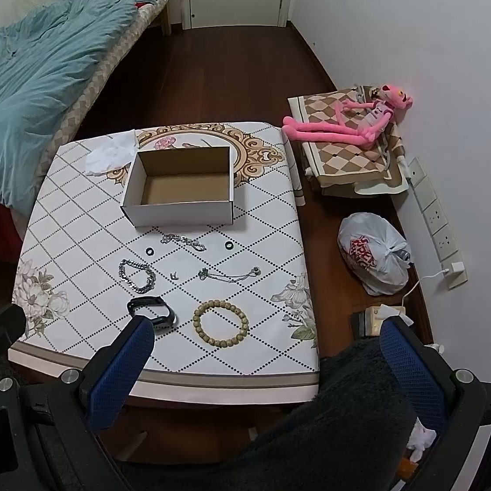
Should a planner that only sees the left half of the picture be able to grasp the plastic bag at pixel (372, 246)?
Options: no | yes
no

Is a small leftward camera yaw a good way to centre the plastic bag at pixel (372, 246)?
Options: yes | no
no

